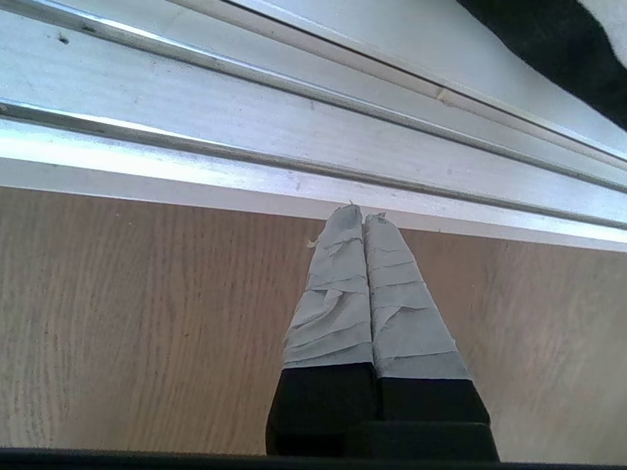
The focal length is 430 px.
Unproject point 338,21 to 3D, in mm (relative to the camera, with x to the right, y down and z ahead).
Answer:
(14, -122, 245)

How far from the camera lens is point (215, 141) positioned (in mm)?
236

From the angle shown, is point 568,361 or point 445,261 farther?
point 568,361

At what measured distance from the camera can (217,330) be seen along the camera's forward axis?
348 mm

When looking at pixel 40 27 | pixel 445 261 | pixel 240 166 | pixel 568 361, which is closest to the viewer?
pixel 40 27

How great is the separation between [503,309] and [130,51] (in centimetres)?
53.8

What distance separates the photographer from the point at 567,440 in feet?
2.810

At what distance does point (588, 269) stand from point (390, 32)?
1.932 ft

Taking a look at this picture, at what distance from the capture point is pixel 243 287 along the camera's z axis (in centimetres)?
35.0

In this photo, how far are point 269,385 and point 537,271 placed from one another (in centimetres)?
41.5

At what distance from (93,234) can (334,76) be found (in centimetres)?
18.4

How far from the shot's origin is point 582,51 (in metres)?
0.240

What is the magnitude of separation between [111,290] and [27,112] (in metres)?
0.141

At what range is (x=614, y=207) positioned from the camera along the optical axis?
51.9 cm

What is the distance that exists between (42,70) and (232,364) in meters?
0.260

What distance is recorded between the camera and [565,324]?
2.263ft

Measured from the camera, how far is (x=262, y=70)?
237 millimetres

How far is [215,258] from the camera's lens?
1.082 ft

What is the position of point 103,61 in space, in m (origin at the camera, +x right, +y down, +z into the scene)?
(-0.096, -0.080, 0.197)

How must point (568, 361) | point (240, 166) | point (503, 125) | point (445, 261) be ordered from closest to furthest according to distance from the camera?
point (240, 166) → point (503, 125) → point (445, 261) → point (568, 361)

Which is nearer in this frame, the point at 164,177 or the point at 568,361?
the point at 164,177

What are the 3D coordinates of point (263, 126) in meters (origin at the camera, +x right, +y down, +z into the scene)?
(-0.029, -0.063, 0.249)

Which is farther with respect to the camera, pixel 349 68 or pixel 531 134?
pixel 531 134
